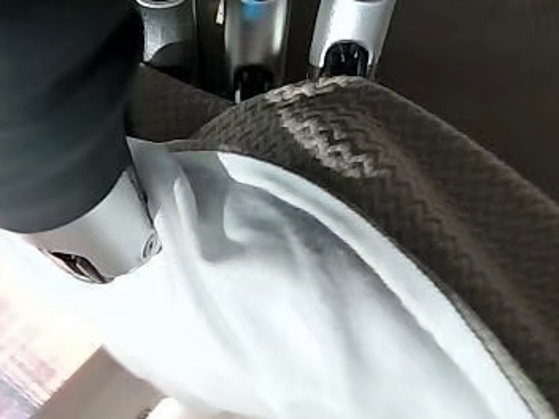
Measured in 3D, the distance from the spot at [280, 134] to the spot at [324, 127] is 0.8 centimeters.
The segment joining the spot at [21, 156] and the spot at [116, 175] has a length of 1.6 centimeters.
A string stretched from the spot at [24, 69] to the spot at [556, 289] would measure 10.7 centimeters.
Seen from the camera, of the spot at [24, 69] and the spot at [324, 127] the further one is the spot at [324, 127].
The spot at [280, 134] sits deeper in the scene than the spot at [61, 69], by 3.5 centimeters.
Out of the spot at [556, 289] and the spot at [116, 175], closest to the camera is the spot at [116, 175].
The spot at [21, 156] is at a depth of 6.8 centimeters.
